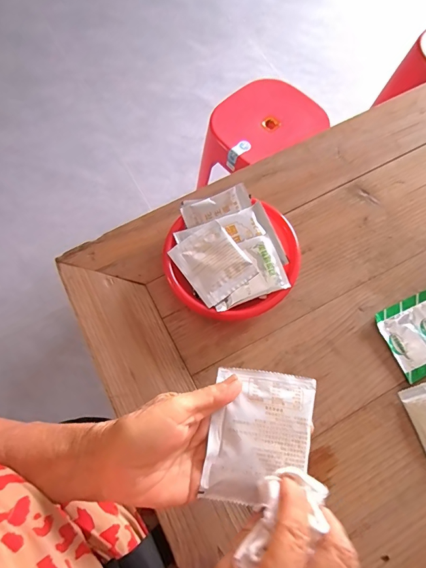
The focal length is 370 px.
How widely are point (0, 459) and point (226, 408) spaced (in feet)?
0.535

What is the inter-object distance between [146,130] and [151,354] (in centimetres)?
136.3

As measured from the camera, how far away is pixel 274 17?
1.753m

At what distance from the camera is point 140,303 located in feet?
1.344

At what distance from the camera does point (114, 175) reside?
1473mm

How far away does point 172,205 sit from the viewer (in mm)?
450

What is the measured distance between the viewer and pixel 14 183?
1444mm

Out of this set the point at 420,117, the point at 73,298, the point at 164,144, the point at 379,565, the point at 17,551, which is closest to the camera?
the point at 17,551

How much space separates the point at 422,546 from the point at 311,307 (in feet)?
0.743

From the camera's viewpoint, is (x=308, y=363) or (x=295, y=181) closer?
(x=308, y=363)

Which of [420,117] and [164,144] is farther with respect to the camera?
[164,144]

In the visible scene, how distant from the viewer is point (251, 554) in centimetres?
22.9

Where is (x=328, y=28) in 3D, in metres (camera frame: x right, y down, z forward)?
(0.518, -1.142, 1.664)

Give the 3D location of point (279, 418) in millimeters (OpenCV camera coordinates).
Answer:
(51, 103, 285)

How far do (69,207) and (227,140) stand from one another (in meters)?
0.728

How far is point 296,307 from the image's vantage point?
0.400 m

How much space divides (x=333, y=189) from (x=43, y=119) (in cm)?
158.8

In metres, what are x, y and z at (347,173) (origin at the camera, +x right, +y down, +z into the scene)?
(0.165, -0.135, 0.457)

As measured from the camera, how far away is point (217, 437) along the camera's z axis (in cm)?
27.9

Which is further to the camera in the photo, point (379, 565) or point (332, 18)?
point (332, 18)

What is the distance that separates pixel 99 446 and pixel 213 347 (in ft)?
0.534

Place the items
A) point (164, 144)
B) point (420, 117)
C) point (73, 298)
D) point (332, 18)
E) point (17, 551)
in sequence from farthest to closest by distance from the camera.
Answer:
point (332, 18), point (164, 144), point (420, 117), point (73, 298), point (17, 551)

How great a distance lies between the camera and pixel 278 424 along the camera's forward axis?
0.284 meters
